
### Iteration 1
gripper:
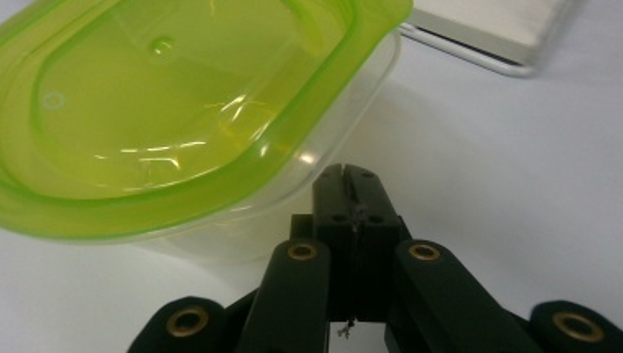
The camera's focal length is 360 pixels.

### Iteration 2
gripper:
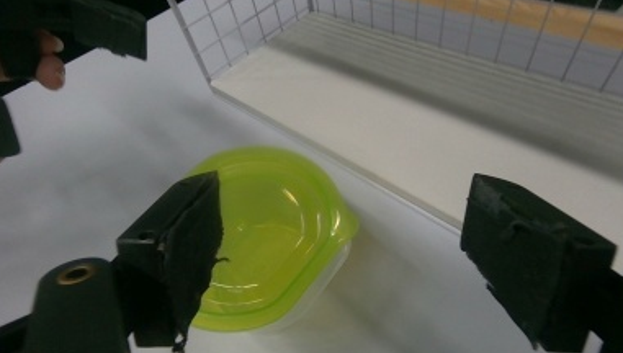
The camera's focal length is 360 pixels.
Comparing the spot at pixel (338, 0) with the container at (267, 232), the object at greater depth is the spot at pixel (338, 0).
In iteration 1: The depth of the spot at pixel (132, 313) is 4.5 inches.
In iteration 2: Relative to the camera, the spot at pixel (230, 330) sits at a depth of 5.8 inches.
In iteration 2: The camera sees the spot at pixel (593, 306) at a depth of 2.7 inches.
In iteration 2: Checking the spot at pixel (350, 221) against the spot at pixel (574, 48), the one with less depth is the spot at pixel (350, 221).
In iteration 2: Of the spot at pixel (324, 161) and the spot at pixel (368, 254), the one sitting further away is the spot at pixel (324, 161).
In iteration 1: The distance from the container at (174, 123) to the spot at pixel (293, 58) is 2.4 inches.
